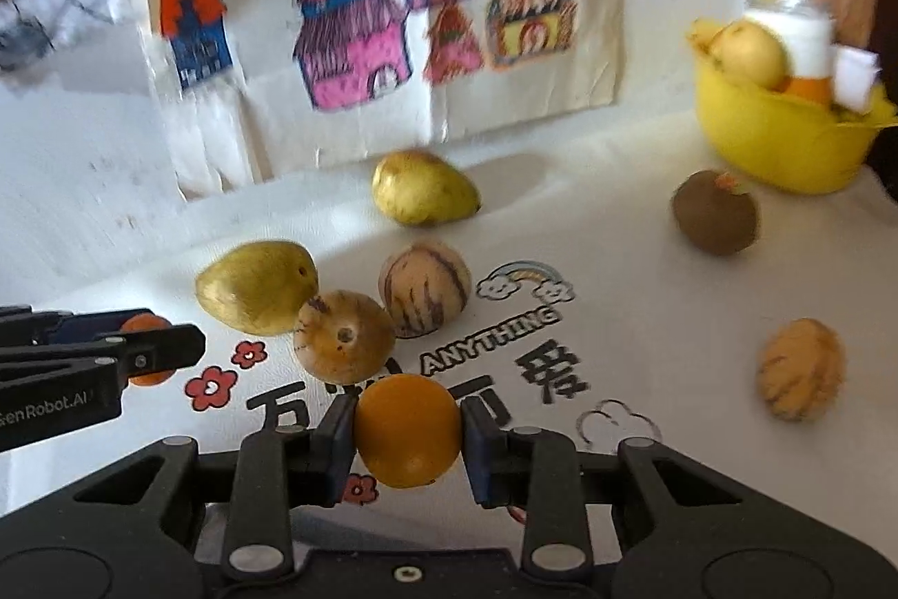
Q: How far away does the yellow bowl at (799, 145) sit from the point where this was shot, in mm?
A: 299 mm
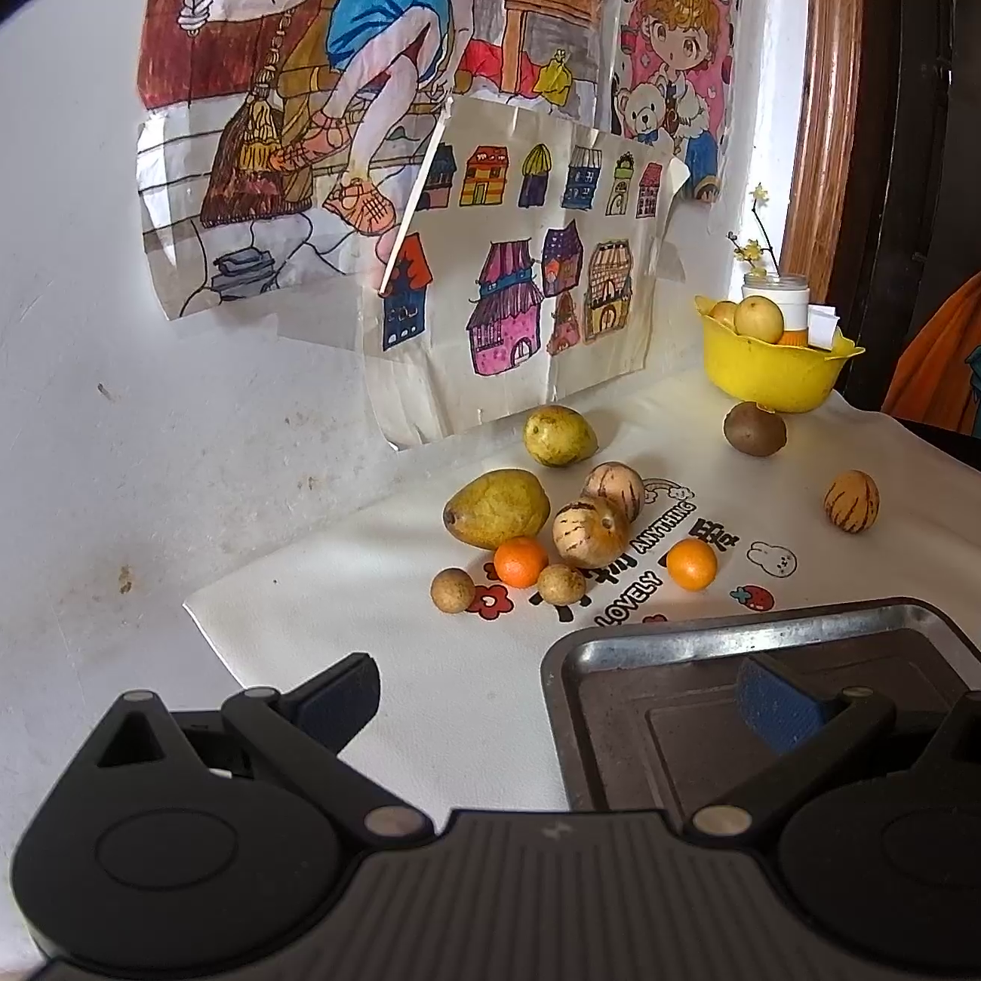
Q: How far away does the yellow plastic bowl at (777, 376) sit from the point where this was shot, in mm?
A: 579 mm
